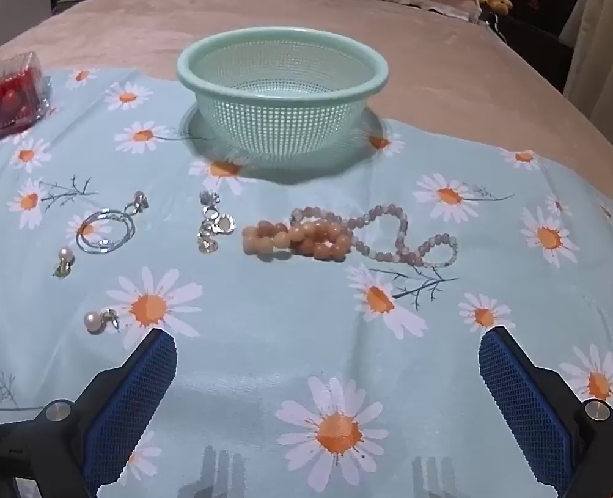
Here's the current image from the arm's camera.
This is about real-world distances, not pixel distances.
the spot at pixel x=146, y=87 ↔ the spot at pixel x=98, y=73 distance: 9.9 centimeters.
the spot at pixel x=528, y=277 ↔ the spot at pixel x=582, y=93 distance: 146.7 centimeters.
the spot at pixel x=543, y=68 ↔ the spot at pixel x=426, y=33 distance: 93.8 centimeters.
the spot at pixel x=146, y=87 camera range: 41.4 centimeters.
the spot at pixel x=582, y=93 depth estimate: 115.2 centimeters.
